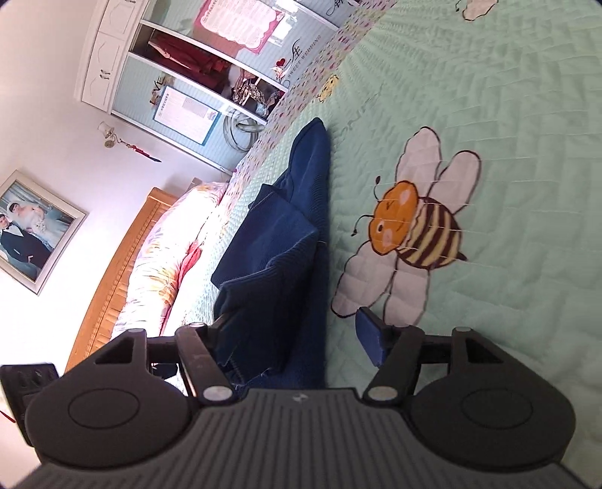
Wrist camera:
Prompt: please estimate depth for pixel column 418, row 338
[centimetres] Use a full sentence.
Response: Along the camera's viewing axis, pixel column 418, row 338 is 8.5 centimetres out.

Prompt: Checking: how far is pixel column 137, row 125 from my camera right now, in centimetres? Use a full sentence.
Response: Pixel column 137, row 125 appears at a camera distance of 228.9 centimetres.

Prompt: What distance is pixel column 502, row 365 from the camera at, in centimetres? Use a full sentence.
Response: Measured from the camera, pixel column 502, row 365 is 5.7 centimetres away.

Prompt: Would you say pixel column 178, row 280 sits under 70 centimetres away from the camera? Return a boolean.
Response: false

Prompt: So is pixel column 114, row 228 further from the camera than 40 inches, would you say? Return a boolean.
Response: true

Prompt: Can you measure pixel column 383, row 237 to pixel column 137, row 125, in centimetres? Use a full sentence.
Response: The vector from pixel column 383, row 237 to pixel column 137, row 125 has a length of 298.0 centimetres.

